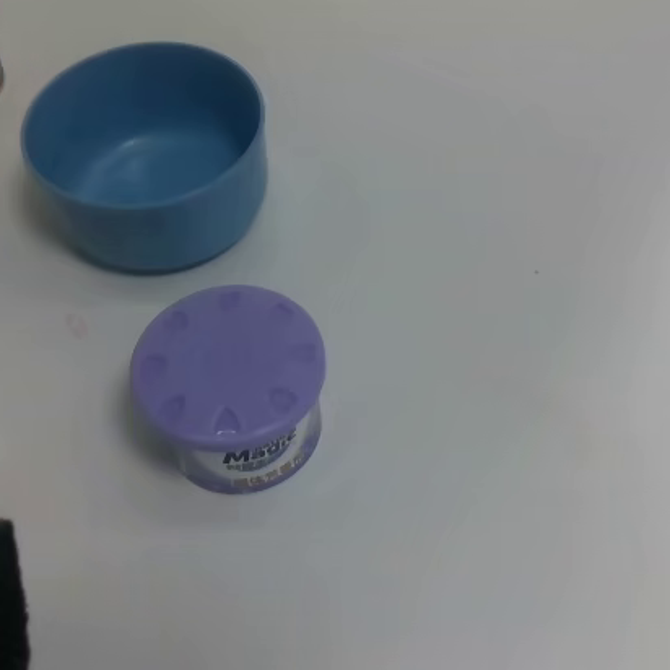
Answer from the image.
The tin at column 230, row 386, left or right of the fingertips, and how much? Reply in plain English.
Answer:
Should be 5.0 centimeters to the left.
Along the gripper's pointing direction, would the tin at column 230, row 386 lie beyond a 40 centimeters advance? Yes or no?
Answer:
No.
